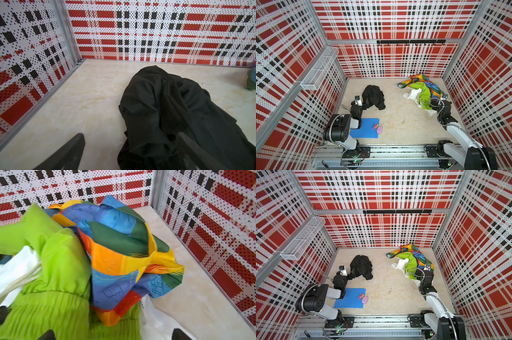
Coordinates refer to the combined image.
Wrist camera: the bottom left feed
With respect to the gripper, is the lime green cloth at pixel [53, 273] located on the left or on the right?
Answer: left
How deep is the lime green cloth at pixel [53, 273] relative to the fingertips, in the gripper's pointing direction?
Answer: It's 6.6 cm.
